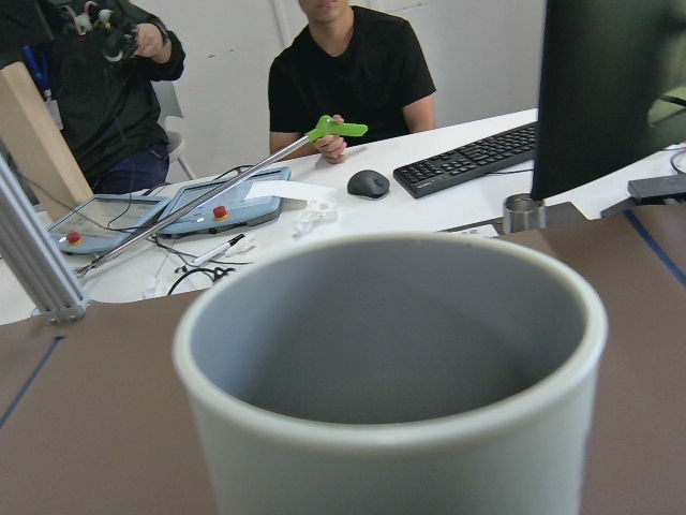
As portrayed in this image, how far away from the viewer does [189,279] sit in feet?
3.066

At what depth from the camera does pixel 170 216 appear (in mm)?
1093

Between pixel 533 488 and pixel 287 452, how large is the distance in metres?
0.050

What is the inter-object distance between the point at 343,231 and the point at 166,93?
112.1 centimetres

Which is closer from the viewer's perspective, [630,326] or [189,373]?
[189,373]

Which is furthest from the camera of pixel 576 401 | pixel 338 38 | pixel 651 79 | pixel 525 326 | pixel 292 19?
pixel 292 19

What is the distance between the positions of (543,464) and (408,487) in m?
0.029

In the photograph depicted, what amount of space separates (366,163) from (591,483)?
3.008ft

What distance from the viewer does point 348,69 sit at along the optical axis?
135.2 centimetres

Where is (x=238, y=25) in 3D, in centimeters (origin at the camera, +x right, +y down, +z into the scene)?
(-48.3, -105.1, 225.9)

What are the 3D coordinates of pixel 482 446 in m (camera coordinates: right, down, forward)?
(0.026, 0.036, 0.095)

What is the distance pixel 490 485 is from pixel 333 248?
0.089 m

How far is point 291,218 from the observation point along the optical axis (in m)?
1.051

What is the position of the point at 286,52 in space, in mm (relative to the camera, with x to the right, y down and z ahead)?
(-166, -585, 1423)

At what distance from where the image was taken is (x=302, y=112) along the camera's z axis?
1.422 meters

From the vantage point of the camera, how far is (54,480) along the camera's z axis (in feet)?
1.641

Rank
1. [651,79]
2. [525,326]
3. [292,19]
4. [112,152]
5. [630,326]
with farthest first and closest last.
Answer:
1. [292,19]
2. [112,152]
3. [651,79]
4. [630,326]
5. [525,326]

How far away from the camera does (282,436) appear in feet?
0.321

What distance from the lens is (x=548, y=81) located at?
57.8 cm

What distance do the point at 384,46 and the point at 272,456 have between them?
4.480ft

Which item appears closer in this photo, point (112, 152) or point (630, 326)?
point (630, 326)

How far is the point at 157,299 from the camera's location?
2.391ft

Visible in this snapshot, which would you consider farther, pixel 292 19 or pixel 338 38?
pixel 292 19
